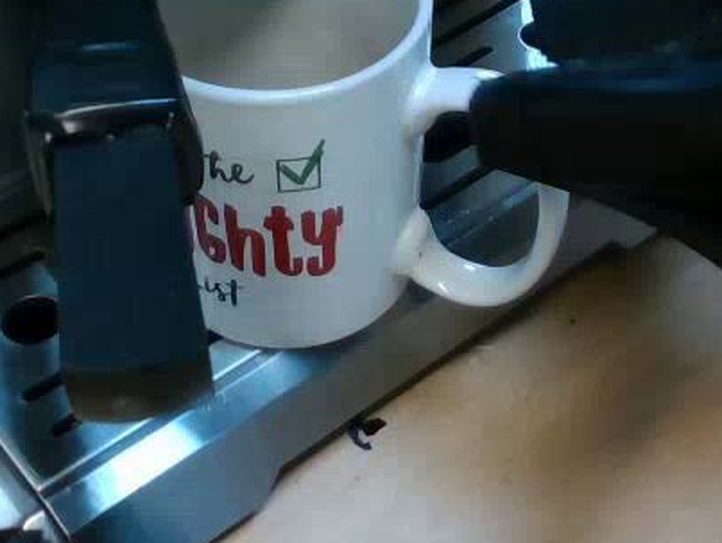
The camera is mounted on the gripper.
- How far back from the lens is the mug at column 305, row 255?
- Around 292 mm.
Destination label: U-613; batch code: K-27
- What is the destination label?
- U-613
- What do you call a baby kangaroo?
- A joey
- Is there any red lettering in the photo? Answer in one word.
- Yes
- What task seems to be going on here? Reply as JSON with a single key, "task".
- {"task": "placing or picking up a mug on a coffee machine's drip tray"}
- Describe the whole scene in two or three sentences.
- A white mug with red and dark lettering and a green check mark sits on a slotted metal tray that looks like part of a coffee machine. Dark gripper fingers are close to it, one in front of the mug on the left and one by its handle on the right. A light brown surface fills the lower right.
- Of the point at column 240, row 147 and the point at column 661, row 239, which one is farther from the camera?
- The point at column 661, row 239.
